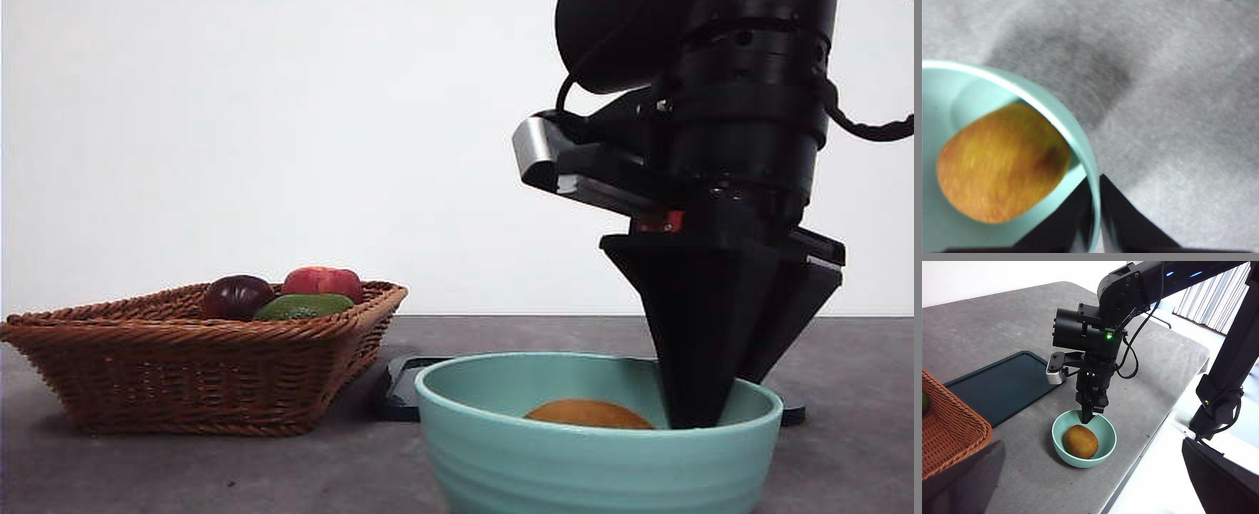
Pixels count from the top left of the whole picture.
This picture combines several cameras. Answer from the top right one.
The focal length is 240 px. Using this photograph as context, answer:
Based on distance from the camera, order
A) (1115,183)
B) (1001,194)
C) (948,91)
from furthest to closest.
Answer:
(1115,183) → (948,91) → (1001,194)

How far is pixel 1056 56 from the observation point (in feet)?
0.433

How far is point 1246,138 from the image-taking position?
12.7 centimetres

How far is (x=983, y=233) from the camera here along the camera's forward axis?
0.472 feet

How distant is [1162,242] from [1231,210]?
98mm

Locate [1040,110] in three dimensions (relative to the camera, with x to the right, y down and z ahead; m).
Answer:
(-0.019, -0.005, 0.085)

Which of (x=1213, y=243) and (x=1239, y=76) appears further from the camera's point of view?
(x=1213, y=243)

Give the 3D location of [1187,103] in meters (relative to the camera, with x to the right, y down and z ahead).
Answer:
(0.050, -0.012, 0.127)

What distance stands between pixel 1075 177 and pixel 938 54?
0.369ft

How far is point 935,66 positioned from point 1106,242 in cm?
9.6

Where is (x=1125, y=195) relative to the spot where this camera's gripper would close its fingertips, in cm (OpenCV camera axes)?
(1.9, 1.5, 2.9)

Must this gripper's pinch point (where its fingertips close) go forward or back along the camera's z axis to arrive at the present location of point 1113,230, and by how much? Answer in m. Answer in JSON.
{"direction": "back", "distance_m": 0.041}

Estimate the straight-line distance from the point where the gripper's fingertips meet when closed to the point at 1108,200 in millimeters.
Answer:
30

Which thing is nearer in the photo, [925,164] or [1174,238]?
[925,164]

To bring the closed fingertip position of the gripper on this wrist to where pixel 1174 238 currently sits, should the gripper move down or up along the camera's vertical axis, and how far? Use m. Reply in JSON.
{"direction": "down", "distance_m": 0.045}

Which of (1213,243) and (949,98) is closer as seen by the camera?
(949,98)

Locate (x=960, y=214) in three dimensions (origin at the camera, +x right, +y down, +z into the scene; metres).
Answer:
(-0.081, 0.054, 0.144)

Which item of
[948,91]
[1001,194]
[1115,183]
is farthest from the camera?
[1115,183]

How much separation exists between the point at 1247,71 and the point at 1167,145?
0.054 m

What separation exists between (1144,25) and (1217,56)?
0.127 ft

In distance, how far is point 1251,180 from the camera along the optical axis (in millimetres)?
133

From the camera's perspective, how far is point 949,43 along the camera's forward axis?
0.465ft

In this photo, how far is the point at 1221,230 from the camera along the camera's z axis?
5.81 inches

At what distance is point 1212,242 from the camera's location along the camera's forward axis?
0.498ft

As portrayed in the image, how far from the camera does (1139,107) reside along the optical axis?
13.2cm

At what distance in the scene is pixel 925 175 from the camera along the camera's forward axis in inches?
5.33

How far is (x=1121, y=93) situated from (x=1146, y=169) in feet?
0.160
